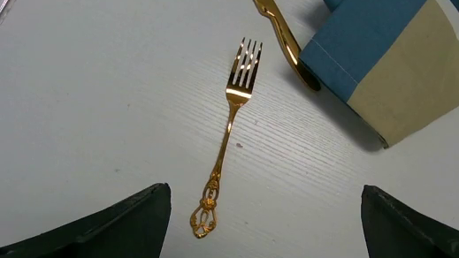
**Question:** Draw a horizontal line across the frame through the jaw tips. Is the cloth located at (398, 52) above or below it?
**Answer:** above

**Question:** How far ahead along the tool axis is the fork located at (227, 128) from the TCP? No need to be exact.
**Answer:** 163 mm

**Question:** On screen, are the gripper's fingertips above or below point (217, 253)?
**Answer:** above

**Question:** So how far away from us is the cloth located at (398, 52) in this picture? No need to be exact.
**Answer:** 348 mm

